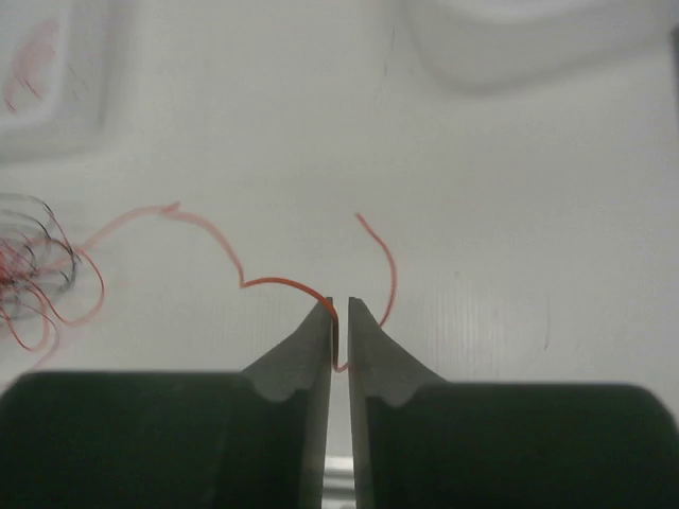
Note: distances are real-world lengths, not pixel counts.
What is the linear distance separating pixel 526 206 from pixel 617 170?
0.359 feet

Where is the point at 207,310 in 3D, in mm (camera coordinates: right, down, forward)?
(-153, 65, 480)

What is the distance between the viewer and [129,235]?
0.52 meters

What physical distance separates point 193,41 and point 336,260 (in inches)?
14.79

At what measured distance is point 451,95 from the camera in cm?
50.0

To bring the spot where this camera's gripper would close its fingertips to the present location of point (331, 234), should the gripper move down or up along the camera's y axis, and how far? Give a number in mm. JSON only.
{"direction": "up", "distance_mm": 40}

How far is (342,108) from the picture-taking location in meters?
0.52

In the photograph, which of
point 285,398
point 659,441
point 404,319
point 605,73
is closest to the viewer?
point 659,441

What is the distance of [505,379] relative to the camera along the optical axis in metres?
0.42

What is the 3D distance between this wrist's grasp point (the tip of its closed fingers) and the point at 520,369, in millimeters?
349

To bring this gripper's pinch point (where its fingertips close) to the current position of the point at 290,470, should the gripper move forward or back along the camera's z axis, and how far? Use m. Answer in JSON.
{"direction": "back", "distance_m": 0.088}

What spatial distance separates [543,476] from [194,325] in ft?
1.60

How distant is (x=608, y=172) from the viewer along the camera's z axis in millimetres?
458

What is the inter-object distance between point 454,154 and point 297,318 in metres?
0.26

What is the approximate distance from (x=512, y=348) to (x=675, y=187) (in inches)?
9.97

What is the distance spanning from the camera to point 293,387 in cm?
7.1

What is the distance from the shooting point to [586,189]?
1.499 feet

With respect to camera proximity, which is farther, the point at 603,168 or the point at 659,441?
the point at 603,168

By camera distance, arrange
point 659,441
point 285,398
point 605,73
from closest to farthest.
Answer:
point 659,441 < point 285,398 < point 605,73

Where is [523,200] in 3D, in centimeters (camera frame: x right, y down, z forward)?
(20.7, -6.0, 46.2)

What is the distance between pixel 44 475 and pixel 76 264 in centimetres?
57.9

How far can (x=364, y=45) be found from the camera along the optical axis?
1.760 ft

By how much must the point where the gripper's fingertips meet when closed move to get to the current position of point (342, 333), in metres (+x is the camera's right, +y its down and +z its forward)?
(0.005, 0.069, 0.303)

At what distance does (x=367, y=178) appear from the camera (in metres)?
0.49

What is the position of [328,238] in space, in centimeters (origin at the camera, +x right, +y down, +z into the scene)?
(-1.3, -1.9, 48.0)

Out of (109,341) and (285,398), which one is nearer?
(285,398)
